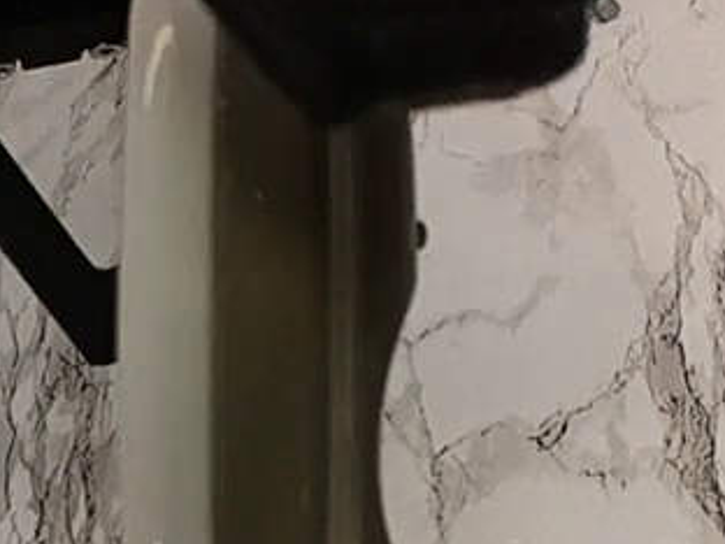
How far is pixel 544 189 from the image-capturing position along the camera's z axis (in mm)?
278

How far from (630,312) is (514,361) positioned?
0.042m

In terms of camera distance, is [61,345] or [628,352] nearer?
[628,352]

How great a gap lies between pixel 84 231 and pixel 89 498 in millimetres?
129

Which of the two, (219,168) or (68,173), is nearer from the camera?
(219,168)

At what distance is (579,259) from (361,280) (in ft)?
0.710

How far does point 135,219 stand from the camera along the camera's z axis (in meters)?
0.054

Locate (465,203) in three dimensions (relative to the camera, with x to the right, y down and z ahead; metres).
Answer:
(0.038, -0.025, 0.287)

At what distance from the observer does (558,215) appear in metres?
0.271

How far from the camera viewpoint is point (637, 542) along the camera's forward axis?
212mm

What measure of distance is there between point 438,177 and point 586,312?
0.260ft

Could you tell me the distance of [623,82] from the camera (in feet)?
0.943

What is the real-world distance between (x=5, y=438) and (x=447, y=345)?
0.196 metres

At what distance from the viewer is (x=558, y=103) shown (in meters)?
0.293

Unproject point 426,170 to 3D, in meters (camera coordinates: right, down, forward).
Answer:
(0.025, -0.039, 0.299)

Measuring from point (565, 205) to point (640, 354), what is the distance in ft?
0.200

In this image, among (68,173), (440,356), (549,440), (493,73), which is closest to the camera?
(493,73)

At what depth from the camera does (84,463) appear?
291 millimetres

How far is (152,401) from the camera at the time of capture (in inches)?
2.06

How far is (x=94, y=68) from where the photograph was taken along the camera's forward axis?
0.408 meters

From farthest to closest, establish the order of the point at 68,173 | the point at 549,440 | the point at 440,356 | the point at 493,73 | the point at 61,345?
the point at 68,173
the point at 61,345
the point at 440,356
the point at 549,440
the point at 493,73

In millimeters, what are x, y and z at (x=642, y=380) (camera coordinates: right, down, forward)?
(88, 32, 235)

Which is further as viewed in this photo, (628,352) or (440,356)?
(440,356)
